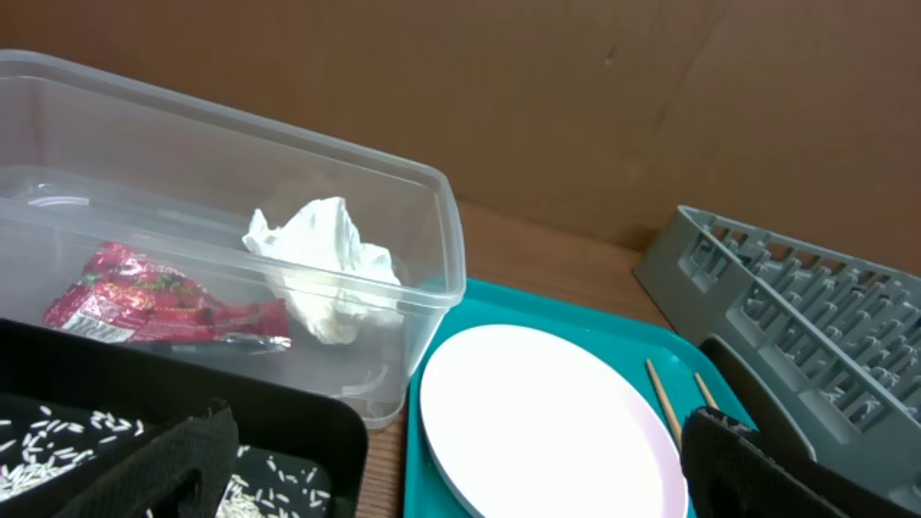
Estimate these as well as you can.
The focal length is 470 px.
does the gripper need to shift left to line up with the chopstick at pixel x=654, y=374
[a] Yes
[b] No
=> [b]
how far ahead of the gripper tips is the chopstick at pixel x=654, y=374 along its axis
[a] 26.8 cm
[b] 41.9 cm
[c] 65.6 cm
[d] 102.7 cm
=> [a]
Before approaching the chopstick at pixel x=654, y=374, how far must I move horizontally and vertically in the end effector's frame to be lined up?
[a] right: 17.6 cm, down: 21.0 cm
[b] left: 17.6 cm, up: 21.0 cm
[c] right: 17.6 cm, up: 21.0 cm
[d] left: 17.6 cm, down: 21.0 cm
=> [a]
